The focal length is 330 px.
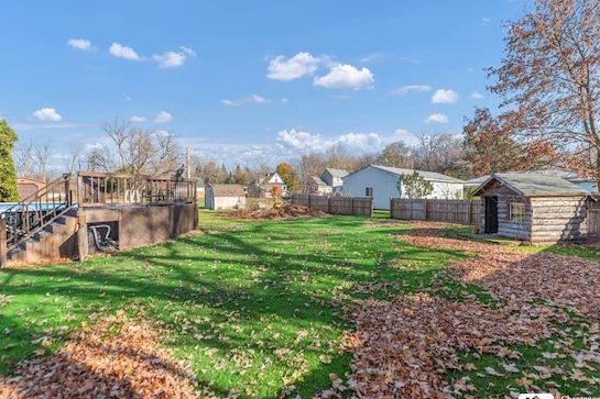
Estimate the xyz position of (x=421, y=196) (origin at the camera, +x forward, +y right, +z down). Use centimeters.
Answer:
(2703, 989, -28)

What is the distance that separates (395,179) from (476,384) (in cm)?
2876

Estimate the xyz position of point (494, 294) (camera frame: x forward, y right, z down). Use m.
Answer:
(6.15, 3.62, 1.75)

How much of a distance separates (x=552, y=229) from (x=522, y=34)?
9.73 m

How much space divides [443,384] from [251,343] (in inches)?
93.1

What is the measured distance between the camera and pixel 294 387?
355cm

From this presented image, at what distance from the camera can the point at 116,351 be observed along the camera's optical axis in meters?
4.37

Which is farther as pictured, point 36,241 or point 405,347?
point 36,241

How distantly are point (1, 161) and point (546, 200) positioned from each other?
28012 millimetres

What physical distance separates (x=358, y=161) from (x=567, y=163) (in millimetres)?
61875

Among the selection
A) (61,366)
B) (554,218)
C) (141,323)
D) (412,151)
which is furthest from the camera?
(412,151)

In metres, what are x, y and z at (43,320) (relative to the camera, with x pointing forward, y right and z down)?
(5.35, -4.00, 1.89)

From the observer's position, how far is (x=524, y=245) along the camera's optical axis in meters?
11.1

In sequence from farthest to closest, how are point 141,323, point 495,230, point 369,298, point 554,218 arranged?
point 495,230 → point 554,218 → point 369,298 → point 141,323

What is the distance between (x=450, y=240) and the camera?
1256cm

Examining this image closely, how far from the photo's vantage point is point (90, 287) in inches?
278

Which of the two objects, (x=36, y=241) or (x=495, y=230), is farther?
(x=495, y=230)

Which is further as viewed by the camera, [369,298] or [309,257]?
[309,257]

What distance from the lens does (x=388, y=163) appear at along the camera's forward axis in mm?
62420

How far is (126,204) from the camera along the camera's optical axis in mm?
12305

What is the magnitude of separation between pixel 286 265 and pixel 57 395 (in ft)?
18.7

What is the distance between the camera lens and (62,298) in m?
6.38

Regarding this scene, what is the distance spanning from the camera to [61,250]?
32.8ft
